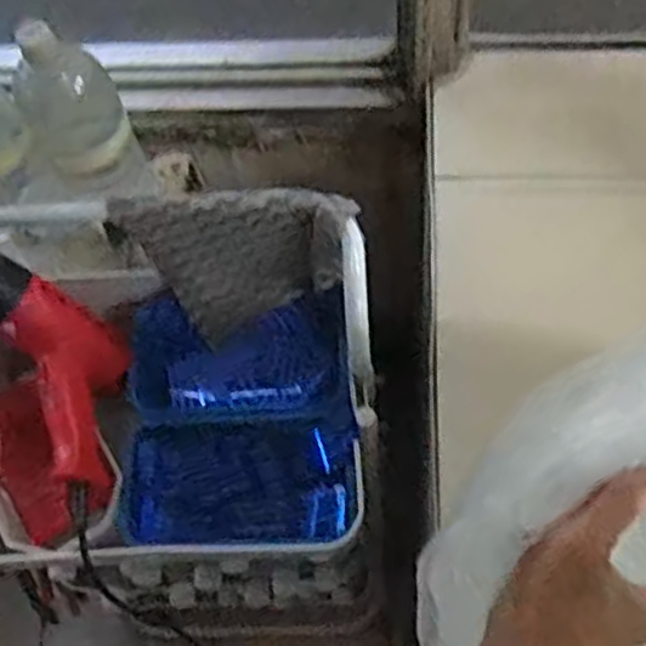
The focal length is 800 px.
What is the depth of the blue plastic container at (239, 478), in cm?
76.8
